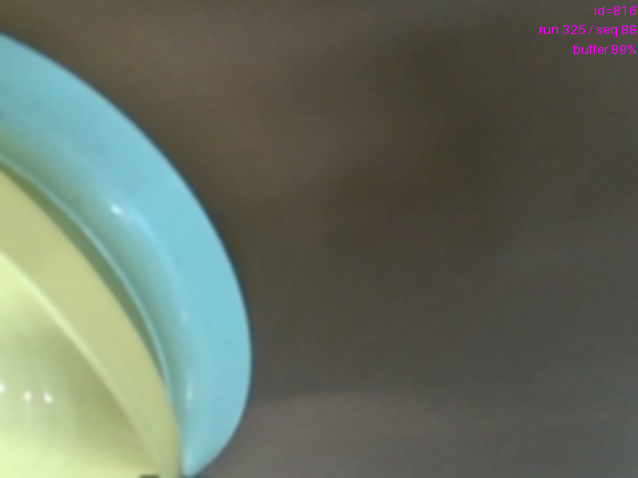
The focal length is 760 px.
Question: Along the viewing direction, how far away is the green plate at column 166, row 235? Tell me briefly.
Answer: Close to 7.0 inches.

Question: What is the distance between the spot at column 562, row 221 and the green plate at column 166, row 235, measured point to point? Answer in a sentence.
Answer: It's about 3.5 inches.

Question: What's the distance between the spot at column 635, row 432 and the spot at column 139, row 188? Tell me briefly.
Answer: Around 5.3 inches, point to point.

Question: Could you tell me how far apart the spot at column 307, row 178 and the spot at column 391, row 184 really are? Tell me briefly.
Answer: Straight line: 0.8 inches.

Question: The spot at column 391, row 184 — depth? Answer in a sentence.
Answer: The spot at column 391, row 184 sits about 6.8 inches away.

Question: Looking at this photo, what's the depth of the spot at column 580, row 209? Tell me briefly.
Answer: Maybe 6.6 inches.

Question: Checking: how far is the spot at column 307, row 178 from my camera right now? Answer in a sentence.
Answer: It's about 7.0 inches away.

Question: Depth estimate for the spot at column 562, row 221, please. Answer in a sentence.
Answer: It's 6.6 inches away.

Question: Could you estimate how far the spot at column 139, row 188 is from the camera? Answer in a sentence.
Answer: The camera is 6.8 inches from the spot at column 139, row 188.

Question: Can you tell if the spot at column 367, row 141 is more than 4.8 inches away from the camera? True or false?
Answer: true

